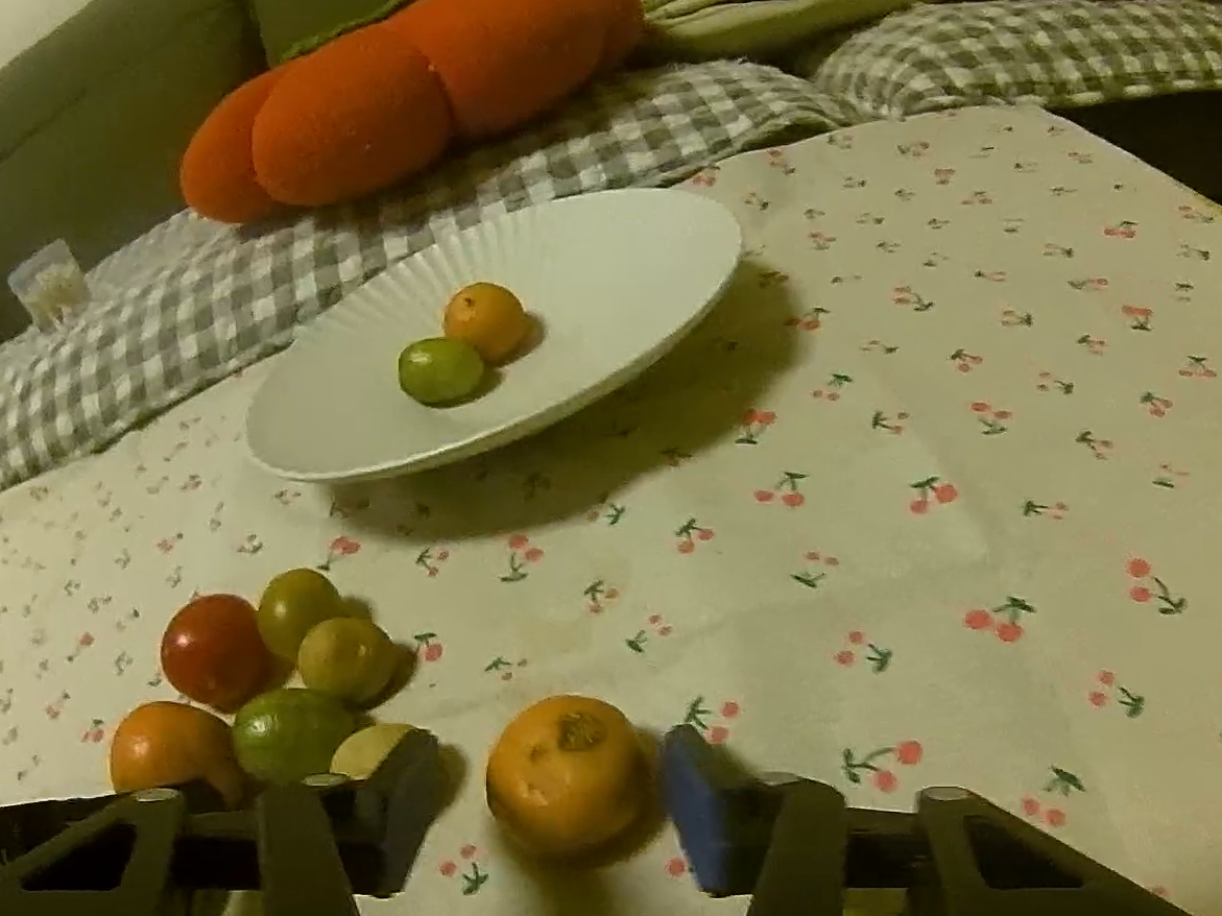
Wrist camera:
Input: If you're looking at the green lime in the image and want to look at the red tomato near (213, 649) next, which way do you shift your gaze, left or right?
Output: left
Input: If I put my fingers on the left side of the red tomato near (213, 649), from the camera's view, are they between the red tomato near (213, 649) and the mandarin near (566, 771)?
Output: no
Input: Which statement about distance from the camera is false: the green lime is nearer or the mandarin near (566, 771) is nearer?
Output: the green lime is nearer
